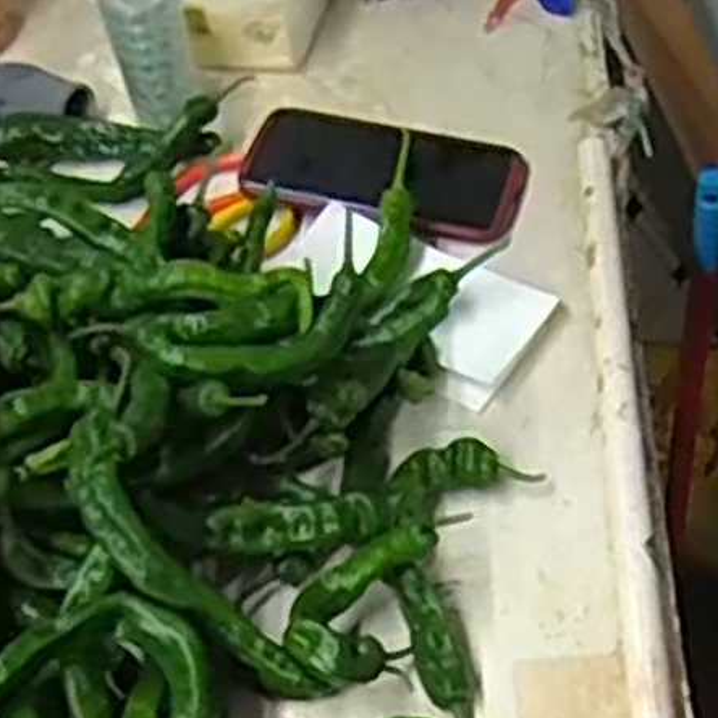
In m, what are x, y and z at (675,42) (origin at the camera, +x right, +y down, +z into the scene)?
(0.271, -0.269, 1.058)

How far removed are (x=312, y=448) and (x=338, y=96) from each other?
1.062 feet

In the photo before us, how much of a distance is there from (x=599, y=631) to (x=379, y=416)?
17.2cm

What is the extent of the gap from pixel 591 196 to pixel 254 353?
265mm

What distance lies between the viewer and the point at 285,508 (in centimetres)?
60.8

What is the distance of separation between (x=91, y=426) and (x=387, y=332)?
0.150m

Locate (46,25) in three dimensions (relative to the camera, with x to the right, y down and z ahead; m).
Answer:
(-0.242, -0.259, 1.002)

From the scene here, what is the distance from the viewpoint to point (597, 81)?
34.00 inches

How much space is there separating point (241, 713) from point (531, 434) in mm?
212

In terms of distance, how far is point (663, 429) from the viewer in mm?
1352

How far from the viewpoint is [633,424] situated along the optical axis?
0.639 metres

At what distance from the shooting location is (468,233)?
771 mm

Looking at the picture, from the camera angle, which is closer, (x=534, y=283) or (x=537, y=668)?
(x=537, y=668)

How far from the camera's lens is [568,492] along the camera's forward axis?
2.109ft

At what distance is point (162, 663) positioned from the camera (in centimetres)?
54.3

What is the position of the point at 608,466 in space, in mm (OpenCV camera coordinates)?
(129, 56, 632)

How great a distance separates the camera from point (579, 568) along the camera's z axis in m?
0.610

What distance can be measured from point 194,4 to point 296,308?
1.156 ft

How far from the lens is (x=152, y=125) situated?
2.864 ft
